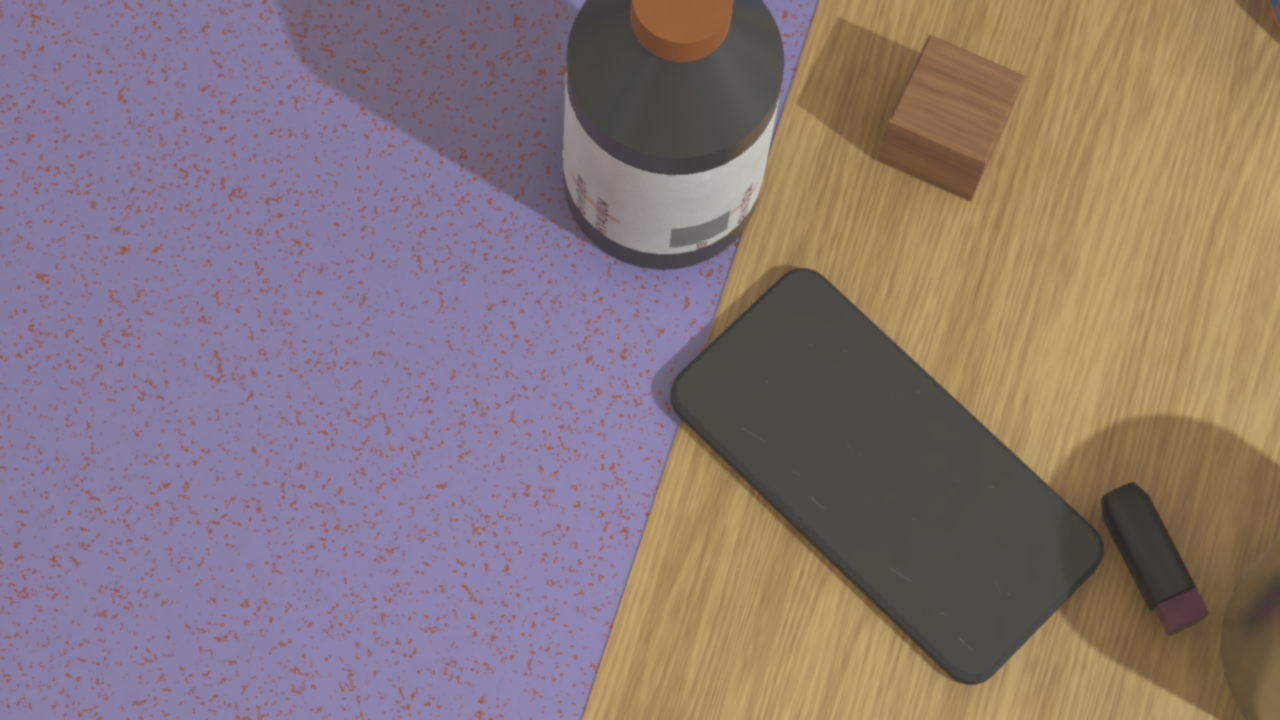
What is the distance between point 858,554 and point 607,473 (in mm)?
86

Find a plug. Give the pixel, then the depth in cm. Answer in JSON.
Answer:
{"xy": [1152, 558], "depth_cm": 92.8}

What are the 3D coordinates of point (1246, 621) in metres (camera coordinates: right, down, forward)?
(0.189, 0.082, 0.902)

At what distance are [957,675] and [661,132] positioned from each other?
200mm

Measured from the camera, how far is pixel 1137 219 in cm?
98.3

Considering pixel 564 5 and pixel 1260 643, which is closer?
pixel 1260 643

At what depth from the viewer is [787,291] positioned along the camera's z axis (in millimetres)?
961

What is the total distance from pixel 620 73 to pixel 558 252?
11.5 cm

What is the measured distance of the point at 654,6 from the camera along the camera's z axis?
85.0 cm

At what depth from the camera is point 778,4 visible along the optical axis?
39.57 inches

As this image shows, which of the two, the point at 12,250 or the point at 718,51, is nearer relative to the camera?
the point at 718,51

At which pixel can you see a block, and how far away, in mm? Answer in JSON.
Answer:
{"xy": [950, 117], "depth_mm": 954}

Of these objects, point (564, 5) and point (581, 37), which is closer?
point (581, 37)

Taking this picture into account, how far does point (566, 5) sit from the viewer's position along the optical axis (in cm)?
100.2

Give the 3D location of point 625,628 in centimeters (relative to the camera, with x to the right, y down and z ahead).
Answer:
(-0.5, 8.6, 93.0)

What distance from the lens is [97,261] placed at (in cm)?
96.5

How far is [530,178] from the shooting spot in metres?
0.980

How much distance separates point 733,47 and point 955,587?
0.631 ft

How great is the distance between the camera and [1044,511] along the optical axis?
939 millimetres
